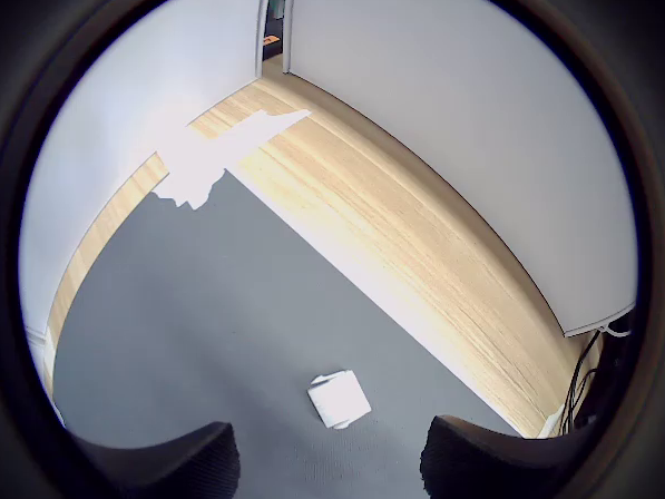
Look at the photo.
Between the point at [354, 458] and the point at [182, 80], the one closer to the camera is the point at [354, 458].
The estimated depth of the small white block at [338, 398] from the camera is 5.6 inches.
Along the camera's viewing axis, the point at [419, 374] is 6.2 inches out.
